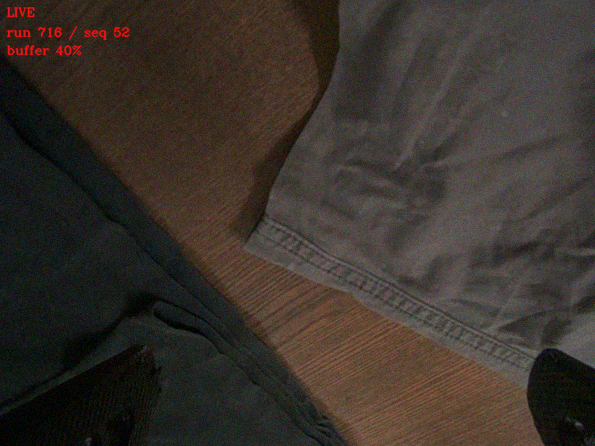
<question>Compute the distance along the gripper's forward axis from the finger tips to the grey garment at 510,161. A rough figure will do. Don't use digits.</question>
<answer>three inches</answer>
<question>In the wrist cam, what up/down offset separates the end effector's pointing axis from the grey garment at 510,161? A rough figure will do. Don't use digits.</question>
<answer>one inch up</answer>
